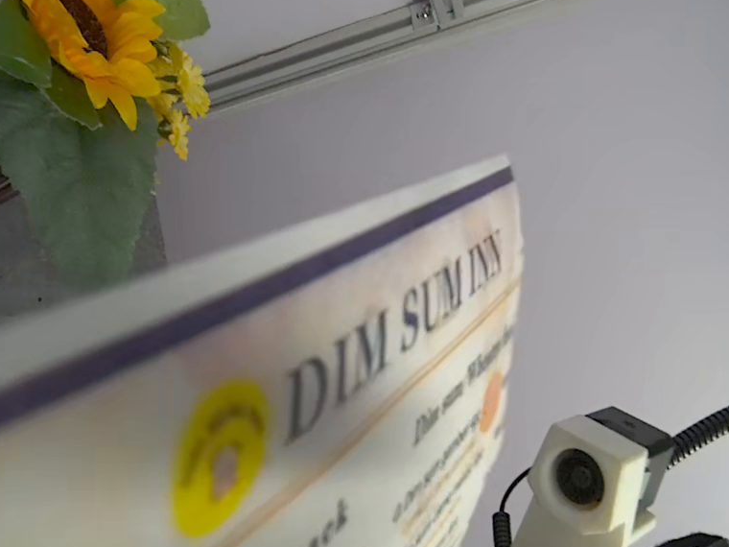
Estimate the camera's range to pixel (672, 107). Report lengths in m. 0.76 m.
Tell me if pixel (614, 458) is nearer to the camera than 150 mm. No.
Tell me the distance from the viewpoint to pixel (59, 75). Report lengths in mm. 282 mm.
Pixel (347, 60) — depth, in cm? 83 cm.
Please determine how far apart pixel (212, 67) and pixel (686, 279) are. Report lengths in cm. 61 cm.
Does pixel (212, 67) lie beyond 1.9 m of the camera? No.
